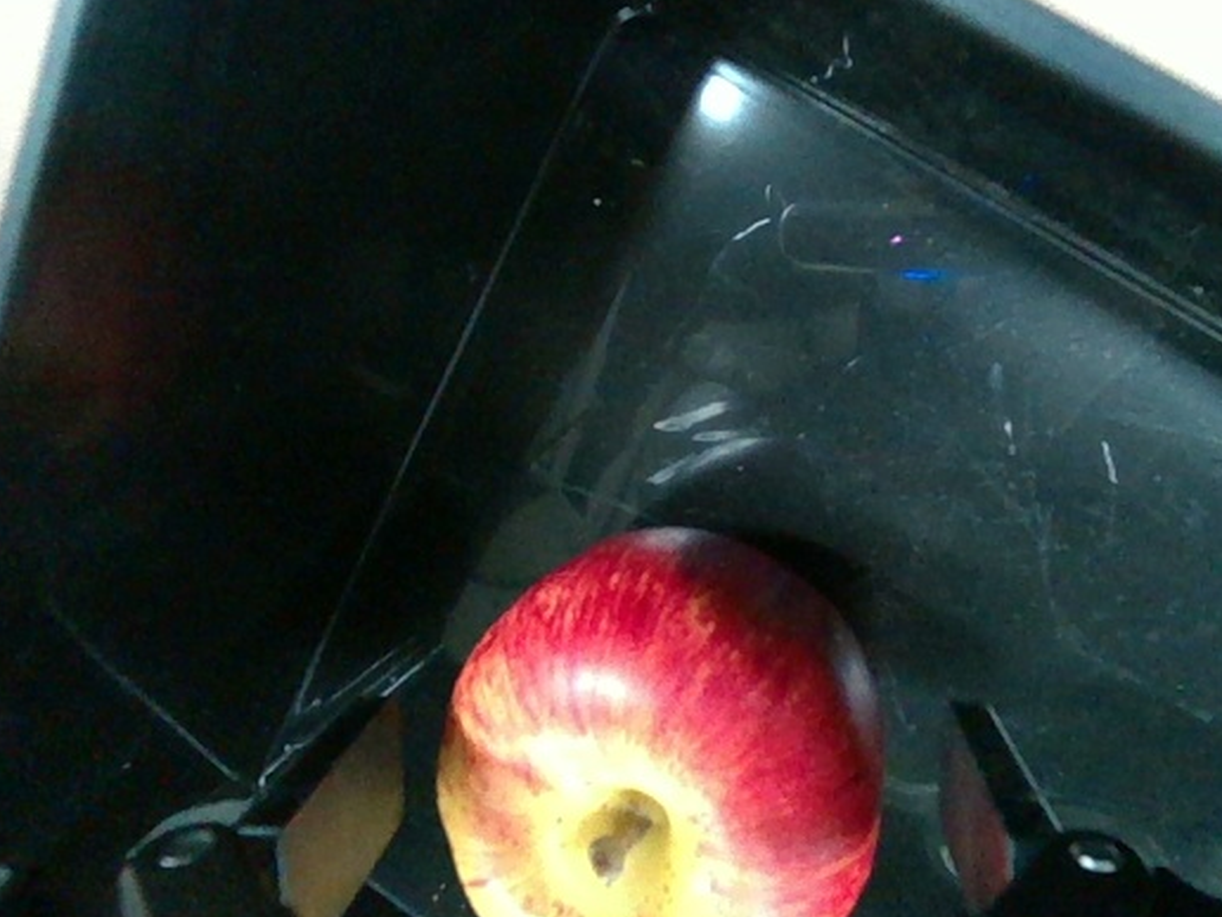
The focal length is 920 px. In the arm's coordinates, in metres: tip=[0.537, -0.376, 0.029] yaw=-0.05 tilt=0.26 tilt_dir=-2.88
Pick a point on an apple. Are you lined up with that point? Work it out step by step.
Apple: at (661, 752)
Going straight down, the gripper lands at: (669, 750)
Gap right in the picture ≈ 0.010 m
Gap up in the picture ≈ 0.020 m
Picture right, in the arm's axes = (cos(yaw), sin(yaw)) = (cos(-0.05), sin(-0.05)) = (0.999, -0.050)
Picture up, in the arm's axes = (-sin(yaw), cos(yaw)) = (0.050, 0.999)
Move = gap right × picture right + gap up × picture up = 0.010 × (0.999, -0.050) + 0.020 × (0.050, 0.999) = (0.011, 0.019) m
Goal = tip + move = (0.537, -0.376) + (0.011, 0.019) = (0.548, -0.357) m
Length of the move = √(0.011² + 0.019²) = 0.022 m
Lined up (within 0.02 m)? 0.022 ≥ 0.02, so no
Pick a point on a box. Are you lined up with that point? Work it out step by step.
Box: at (320, 252)
Going straight down, the gripper lands at: (669, 750)
Gap right in the picture ≈ -0.047 m
Gap up in the picture ≈ 0.090 m
Picture right, in the arm's axes = (cos(yaw), sin(yaw)) = (cos(-0.05), sin(-0.05)) = (0.999, -0.050)
Picture up, in the arm's axes = (-sin(yaw), cos(yaw)) = (0.050, 0.999)
Move = gap right × picture right + gap up × picture up = -0.047 × (0.999, -0.050) + 0.090 × (0.050, 0.999) = (-0.042, 0.092) m
Goal = tip + move = (0.537, -0.376) + (-0.042, 0.092) = (0.495, -0.284) m
Length of the move = √((-0.042)² + 0.092²) = 0.101 m
Lined up (within 0.02 m)? 0.101 ≥ 0.02, so no
